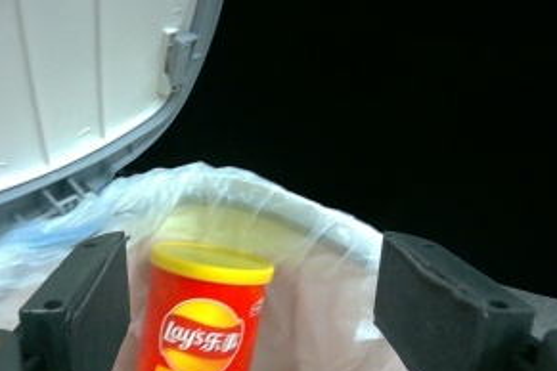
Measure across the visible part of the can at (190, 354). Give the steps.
Real span ~ 6.0 cm
Endpoints: (141, 348), (249, 362)
Span in the image = sqrt((249 - 141)**2 + (362 - 348)**2) = 109 px
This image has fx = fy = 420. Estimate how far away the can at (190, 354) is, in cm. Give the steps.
Distance from the camera = focal length * real span / span in the image = 420 * 6.0 / 109 = 23.1 cm
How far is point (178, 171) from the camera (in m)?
0.257
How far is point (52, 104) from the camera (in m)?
0.189
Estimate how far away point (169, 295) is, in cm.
21.8
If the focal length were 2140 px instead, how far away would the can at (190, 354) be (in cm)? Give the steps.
Distance from the camera = focal length * real span / span in the image = 2140 * 6.0 / 109 = 117.8 cm
